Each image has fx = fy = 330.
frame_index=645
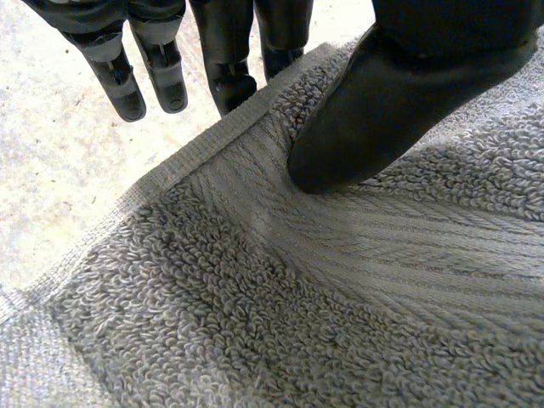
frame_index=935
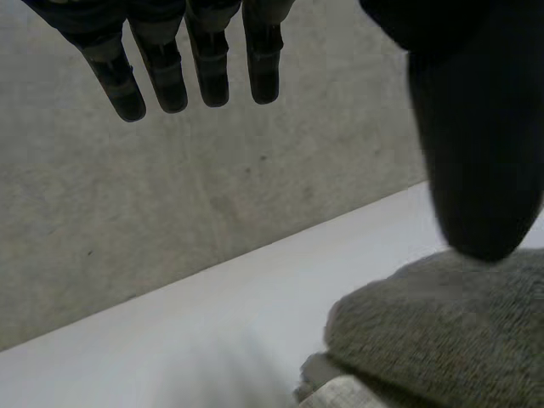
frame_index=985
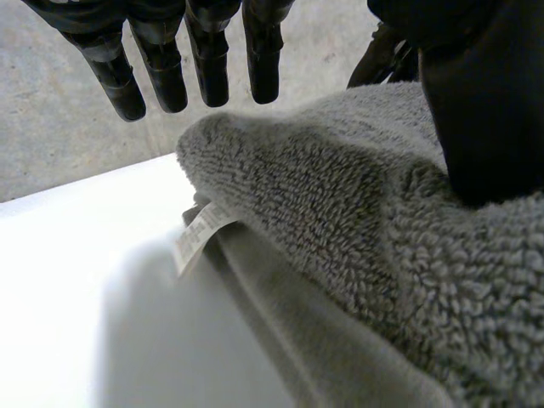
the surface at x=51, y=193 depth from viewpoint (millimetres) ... 498
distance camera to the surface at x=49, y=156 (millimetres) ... 526
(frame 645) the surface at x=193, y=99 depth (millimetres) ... 518
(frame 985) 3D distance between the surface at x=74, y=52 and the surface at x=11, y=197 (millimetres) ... 245
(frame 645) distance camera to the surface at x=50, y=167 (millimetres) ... 440
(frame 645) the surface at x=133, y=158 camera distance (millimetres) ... 483
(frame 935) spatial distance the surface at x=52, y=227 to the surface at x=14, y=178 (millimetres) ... 92
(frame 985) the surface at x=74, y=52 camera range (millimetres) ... 511
